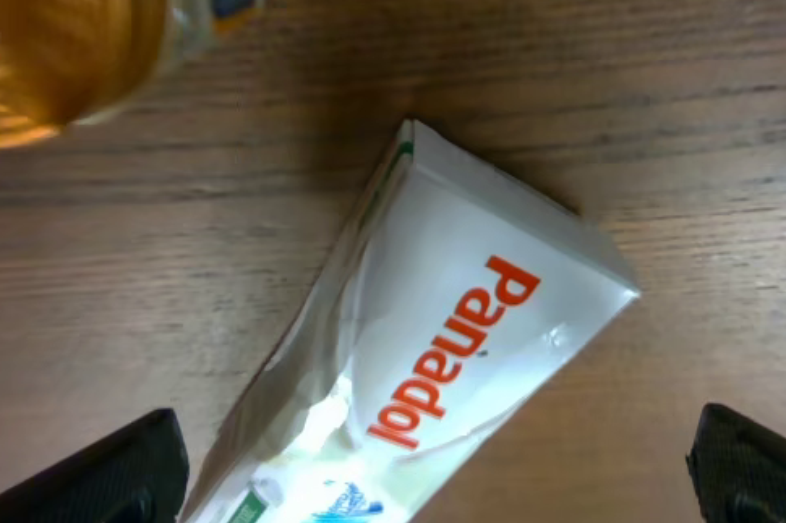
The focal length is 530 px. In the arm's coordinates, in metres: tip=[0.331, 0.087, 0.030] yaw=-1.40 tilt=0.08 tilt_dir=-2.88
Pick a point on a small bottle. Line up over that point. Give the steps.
Small bottle: at (55, 29)
Spot straight below the gripper: (439, 395)
Error right in the picture ≈ -0.041 m
Error up in the picture ≈ 0.069 m
Picture right, in the arm's axes = (cos(yaw), sin(yaw)) = (cos(-1.40), sin(-1.40)) = (0.170, -0.985)
Picture up, in the arm's axes = (-sin(yaw), cos(yaw)) = (0.985, 0.170)
Move = error right × picture right + error up × picture up = -0.041 × (0.170, -0.985) + 0.069 × (0.985, 0.170) = (0.061, 0.052) m
New position = tip + move = (0.331, 0.087) + (0.061, 0.052) = (0.392, 0.139) m
Length of the move = √(0.061² + 0.052²) = 0.080 m
Lined up already (within 0.02 m)? 0.080 ≥ 0.02, so no
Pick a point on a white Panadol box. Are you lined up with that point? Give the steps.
White Panadol box: at (472, 285)
Spot straight below the gripper: (439, 395)
Error right in the picture ≈ 0.005 m
Error up in the picture ≈ 0.024 m
Picture right, in the arm's axes = (cos(yaw), sin(yaw)) = (cos(-1.40), sin(-1.40)) = (0.170, -0.985)
Picture up, in the arm's axes = (-sin(yaw), cos(yaw)) = (0.985, 0.170)
Move = error right × picture right + error up × picture up = 0.005 × (0.170, -0.985) + 0.024 × (0.985, 0.170) = (0.024, -0.001) m
New position = tip + move = (0.331, 0.087) + (0.024, -0.001) = (0.355, 0.086) m
Length of the move = √(0.024² + (-0.001)²) = 0.024 m
Lined up (within 0.02 m)? 0.024 ≥ 0.02, so no
